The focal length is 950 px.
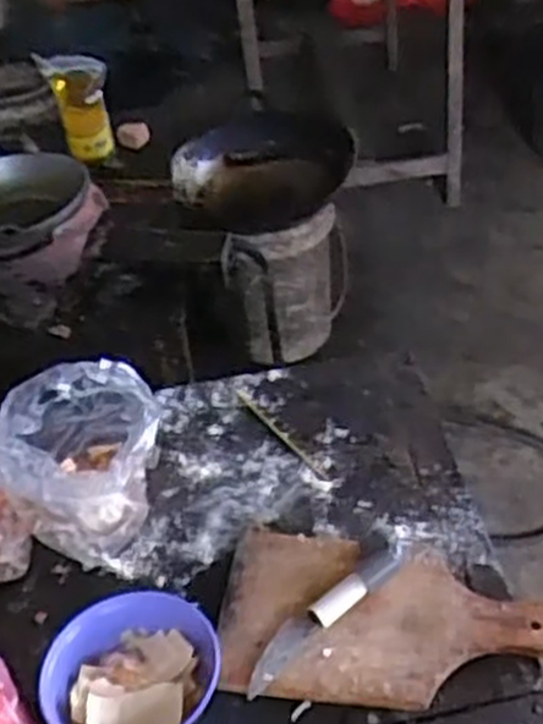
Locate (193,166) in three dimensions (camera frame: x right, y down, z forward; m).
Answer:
(-0.175, -0.438, 2.173)

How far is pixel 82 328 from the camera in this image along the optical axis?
65.32 inches

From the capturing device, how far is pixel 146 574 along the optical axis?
3.044 feet

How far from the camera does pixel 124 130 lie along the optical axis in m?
2.165

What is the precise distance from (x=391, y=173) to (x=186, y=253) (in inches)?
42.62

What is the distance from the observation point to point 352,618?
83.4 centimetres

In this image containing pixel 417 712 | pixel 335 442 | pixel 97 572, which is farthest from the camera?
pixel 335 442

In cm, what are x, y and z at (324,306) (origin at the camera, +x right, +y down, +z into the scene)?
(12.4, -12.8, 222.1)

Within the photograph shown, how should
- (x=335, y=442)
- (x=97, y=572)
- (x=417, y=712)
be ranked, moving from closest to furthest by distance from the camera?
(x=417, y=712) → (x=97, y=572) → (x=335, y=442)

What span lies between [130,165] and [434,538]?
1.394m

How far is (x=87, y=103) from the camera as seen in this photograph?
6.856ft

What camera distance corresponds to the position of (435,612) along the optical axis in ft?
2.728

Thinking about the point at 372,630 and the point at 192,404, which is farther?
the point at 192,404

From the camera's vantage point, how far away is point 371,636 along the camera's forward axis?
2.683 ft

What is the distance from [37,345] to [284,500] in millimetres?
837

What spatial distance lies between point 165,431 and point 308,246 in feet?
3.636

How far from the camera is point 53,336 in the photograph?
1644 millimetres

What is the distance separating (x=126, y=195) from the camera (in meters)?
1.966

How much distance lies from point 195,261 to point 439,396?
762 millimetres

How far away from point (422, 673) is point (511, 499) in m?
1.114

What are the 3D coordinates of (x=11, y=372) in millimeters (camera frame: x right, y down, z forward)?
(-483, 20, 1783)

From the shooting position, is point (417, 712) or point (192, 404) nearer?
point (417, 712)

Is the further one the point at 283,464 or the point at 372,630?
the point at 283,464
